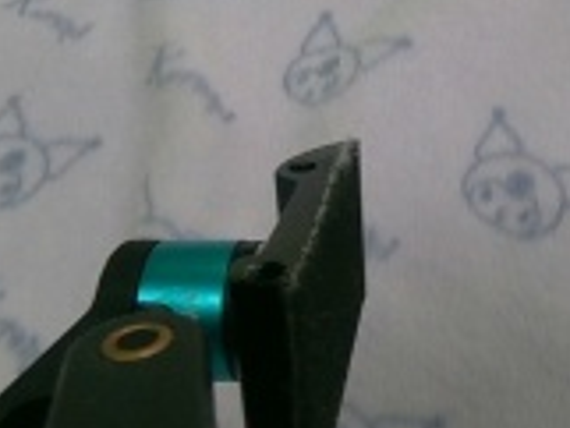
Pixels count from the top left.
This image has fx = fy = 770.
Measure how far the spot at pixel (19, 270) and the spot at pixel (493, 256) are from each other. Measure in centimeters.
Close to 9.6cm.
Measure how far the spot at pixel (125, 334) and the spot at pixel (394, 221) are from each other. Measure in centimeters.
Close to 8.7cm.
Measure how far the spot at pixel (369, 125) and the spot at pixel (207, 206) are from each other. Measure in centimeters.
Close to 3.8cm.
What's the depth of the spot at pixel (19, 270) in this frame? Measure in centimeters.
The depth is 17.1cm.
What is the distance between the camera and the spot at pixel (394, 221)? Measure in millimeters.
The depth is 154mm.
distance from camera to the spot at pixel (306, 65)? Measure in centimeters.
I'd say 17.9cm.
